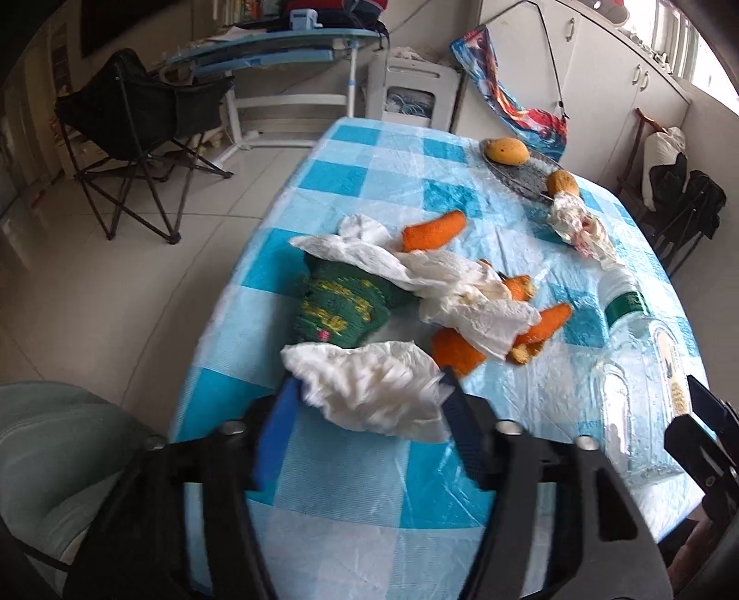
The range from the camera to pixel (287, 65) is ninety-six centimetres.
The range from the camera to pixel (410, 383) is ten centimetres.
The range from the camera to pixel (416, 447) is twelve centimetres.
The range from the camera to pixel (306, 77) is one hundred one centimetres.
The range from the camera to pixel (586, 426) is twelve centimetres.
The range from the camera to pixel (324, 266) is fifteen centimetres.
